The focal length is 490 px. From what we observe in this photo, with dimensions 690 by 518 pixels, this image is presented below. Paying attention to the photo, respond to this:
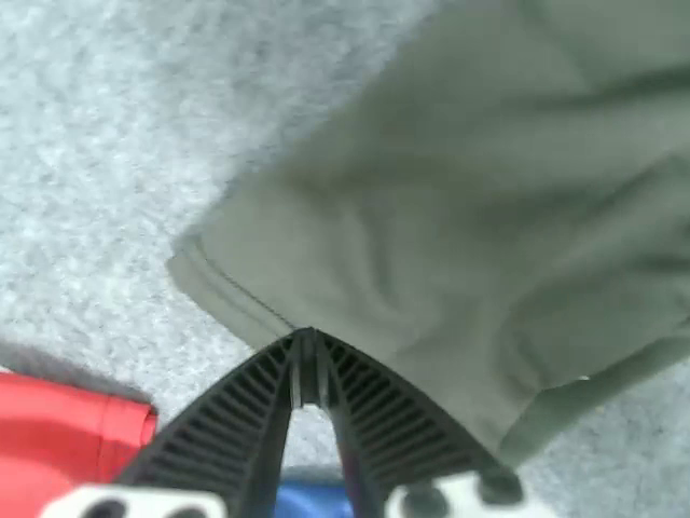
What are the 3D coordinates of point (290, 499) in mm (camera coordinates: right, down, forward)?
(-23, 104, 212)

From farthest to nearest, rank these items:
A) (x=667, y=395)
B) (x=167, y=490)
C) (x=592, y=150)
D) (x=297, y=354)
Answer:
(x=667, y=395) → (x=592, y=150) → (x=297, y=354) → (x=167, y=490)

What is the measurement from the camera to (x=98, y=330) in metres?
0.210

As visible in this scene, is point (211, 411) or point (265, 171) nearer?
point (211, 411)

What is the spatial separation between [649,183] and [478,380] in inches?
3.80

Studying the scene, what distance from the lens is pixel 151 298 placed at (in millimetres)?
203

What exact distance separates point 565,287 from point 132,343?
0.587 ft

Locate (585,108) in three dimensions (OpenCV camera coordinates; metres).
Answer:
(0.083, -0.052, 0.167)

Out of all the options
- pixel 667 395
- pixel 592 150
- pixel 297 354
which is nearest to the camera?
pixel 297 354

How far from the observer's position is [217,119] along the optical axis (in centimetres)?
18.0

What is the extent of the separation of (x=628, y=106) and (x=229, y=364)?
0.180 metres

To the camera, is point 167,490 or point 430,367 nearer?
point 167,490

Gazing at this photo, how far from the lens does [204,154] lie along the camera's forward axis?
0.184m

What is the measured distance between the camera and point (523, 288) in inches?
7.36

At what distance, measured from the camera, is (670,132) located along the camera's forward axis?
167mm

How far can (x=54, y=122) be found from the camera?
0.187 m

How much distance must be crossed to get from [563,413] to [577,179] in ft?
0.314

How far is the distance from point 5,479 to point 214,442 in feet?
0.521

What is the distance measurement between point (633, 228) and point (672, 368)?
0.061 meters

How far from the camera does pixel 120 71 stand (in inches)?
7.04

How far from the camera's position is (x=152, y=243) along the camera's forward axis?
196 mm

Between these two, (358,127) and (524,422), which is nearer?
(358,127)

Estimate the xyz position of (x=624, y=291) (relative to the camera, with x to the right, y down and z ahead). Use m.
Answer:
(0.106, 0.012, 0.184)
